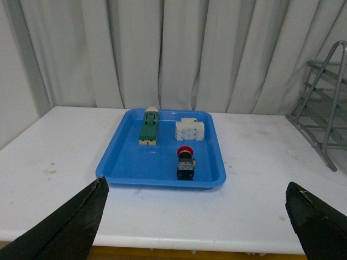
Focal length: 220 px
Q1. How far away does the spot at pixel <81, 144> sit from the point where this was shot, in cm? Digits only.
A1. 57.3

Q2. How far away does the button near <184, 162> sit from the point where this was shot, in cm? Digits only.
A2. 47.2

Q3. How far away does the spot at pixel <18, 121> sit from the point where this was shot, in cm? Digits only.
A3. 61.3

